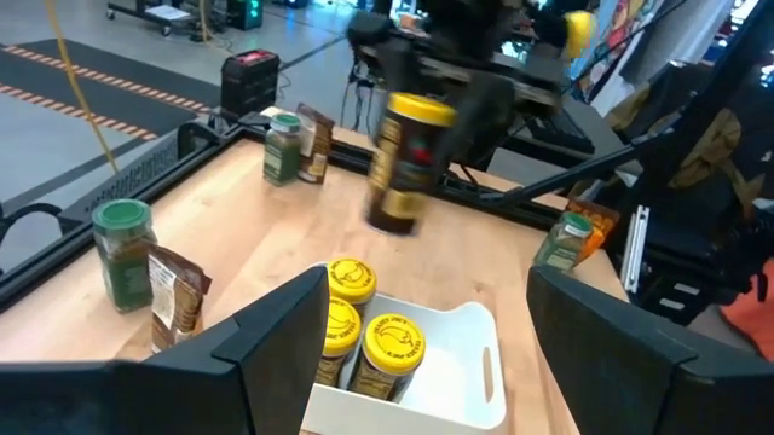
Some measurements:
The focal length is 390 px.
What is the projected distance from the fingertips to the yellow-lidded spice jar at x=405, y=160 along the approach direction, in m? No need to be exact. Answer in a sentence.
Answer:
Moving straight along its axis, the tool tip reaches the level of the yellow-lidded spice jar at x=405, y=160 after 0.20 metres.
